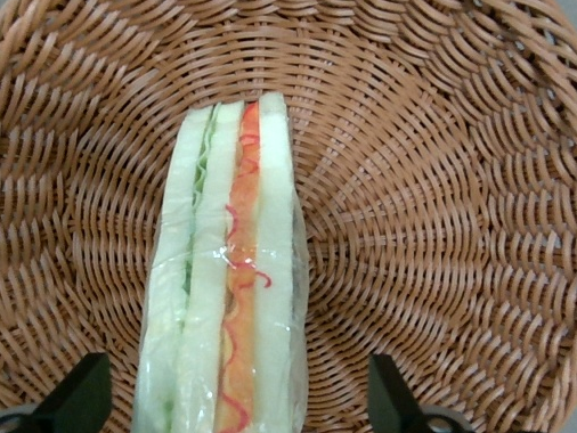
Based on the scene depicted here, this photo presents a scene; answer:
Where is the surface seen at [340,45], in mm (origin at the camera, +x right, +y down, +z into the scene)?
(24, -80, 208)

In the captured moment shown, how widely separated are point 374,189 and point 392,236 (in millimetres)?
25

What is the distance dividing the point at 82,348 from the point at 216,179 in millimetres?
136

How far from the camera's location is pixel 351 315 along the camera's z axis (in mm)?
232

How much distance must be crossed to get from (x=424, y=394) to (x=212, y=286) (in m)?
0.150

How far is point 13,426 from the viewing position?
10.2cm

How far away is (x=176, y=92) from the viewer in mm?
214

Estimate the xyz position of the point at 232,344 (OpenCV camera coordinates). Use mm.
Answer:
(-18, 40, 136)

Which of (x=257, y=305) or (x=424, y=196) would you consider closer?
(x=257, y=305)

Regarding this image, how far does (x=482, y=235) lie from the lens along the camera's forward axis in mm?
224

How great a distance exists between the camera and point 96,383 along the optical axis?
5.32 inches

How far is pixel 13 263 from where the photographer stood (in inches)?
8.26

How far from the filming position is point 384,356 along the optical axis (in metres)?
0.143

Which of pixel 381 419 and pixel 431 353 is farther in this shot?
pixel 431 353

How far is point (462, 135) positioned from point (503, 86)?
3.5cm

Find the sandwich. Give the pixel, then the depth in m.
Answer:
[226, 304], 0.142 m

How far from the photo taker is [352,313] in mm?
232

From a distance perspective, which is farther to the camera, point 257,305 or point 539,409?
point 539,409
